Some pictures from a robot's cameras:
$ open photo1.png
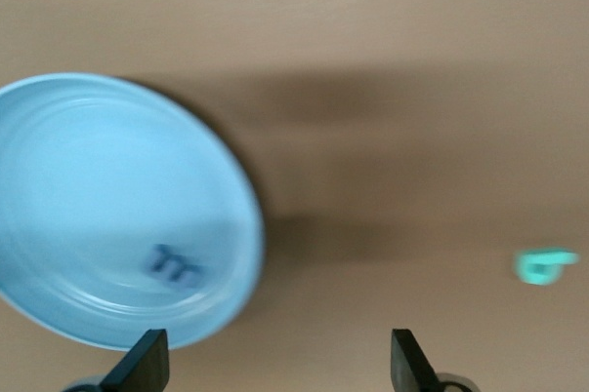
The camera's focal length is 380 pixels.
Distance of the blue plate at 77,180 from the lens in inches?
9.7 inches
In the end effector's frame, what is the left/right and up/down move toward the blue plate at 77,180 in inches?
5.5 inches left and 2.5 inches up
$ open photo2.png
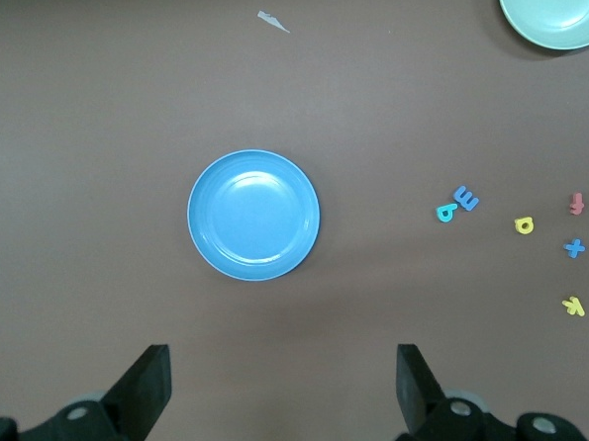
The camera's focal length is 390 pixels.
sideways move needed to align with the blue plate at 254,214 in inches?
3.0 inches left
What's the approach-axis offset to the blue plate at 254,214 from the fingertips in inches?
16.9 inches
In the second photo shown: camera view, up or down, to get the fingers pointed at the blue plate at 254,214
Up
